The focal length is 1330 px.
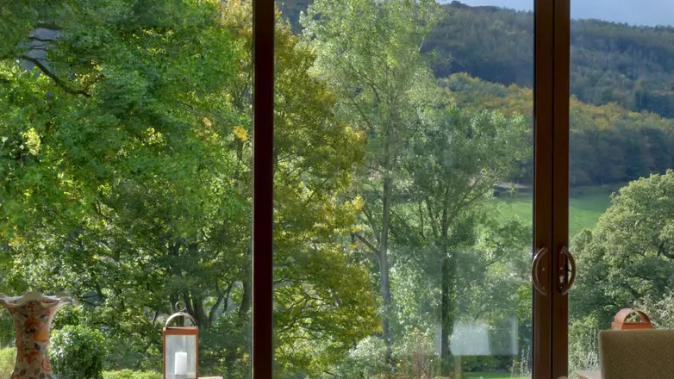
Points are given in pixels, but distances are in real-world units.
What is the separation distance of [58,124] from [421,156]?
1.56m

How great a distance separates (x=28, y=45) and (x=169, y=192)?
845 mm

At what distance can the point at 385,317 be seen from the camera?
5880 mm

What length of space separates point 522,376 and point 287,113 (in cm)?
157

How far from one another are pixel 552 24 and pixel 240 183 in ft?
5.04

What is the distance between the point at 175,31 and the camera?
18.8ft

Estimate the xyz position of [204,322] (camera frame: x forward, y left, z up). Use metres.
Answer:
(5.76, 0.56, -0.57)

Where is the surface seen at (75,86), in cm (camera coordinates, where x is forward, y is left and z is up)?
(566, 109, 43)

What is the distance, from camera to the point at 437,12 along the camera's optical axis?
590 centimetres

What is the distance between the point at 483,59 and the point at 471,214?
692 mm

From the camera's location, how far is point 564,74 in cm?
587

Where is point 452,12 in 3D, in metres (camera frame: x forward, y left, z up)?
(5.89, -0.52, 0.79)

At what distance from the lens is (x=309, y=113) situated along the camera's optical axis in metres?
5.81

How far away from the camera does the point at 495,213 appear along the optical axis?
5.91 metres

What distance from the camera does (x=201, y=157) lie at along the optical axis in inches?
226

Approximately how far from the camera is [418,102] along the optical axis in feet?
19.4

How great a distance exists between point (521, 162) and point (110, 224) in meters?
1.80

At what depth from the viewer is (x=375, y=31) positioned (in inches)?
232
